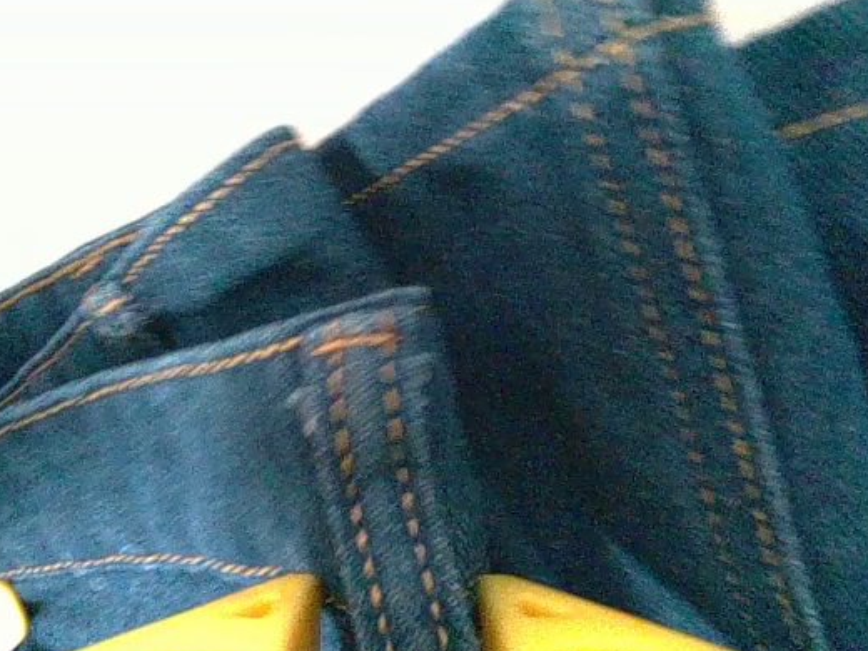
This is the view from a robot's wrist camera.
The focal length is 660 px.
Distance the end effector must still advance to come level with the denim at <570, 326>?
roughly 2.2 cm

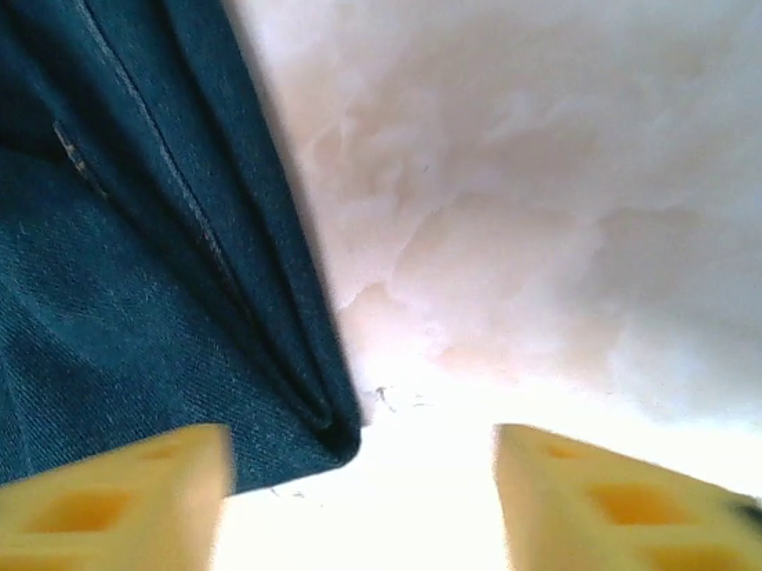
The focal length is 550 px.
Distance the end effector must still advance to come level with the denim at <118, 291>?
roughly 5.9 cm

